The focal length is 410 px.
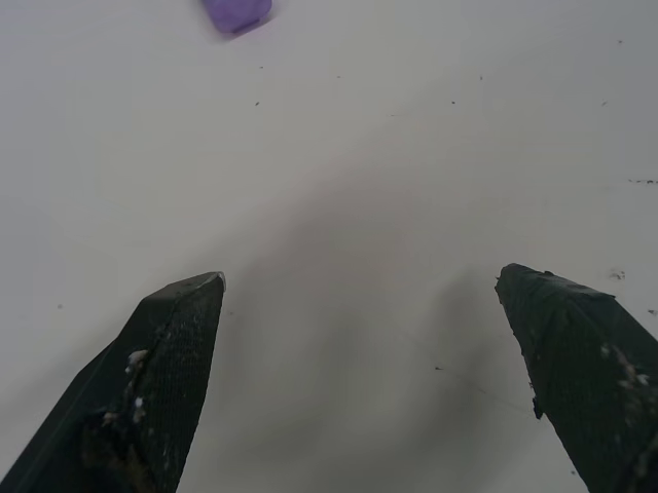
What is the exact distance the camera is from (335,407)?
0.12m

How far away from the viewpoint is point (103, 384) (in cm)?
6.1

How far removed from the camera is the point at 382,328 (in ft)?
0.42

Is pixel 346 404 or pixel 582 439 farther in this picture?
pixel 346 404

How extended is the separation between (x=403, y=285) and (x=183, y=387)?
0.258 ft

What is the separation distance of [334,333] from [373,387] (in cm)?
2.0

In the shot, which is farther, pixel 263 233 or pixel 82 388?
pixel 263 233

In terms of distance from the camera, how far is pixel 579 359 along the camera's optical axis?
71mm

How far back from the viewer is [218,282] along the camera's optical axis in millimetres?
100

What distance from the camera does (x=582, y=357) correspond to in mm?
70

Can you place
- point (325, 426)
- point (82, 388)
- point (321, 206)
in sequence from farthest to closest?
point (321, 206) > point (325, 426) > point (82, 388)

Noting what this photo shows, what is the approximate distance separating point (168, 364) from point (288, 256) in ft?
0.24

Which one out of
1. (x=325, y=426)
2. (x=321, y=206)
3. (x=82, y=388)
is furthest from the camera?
(x=321, y=206)

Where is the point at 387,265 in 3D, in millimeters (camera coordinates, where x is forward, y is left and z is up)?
(135, -19, -6)

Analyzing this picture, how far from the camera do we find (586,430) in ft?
0.23

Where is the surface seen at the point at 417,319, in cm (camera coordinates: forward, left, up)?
(12.9, -2.8, -2.3)

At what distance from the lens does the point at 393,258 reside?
0.445 feet

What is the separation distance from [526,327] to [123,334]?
0.269ft

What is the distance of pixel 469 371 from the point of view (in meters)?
0.12

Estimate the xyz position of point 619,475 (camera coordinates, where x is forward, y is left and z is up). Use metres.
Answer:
(0.063, -0.046, -0.036)

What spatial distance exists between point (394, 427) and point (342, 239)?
61 millimetres

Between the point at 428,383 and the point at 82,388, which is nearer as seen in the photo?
the point at 82,388

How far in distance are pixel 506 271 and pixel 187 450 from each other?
3.23 inches
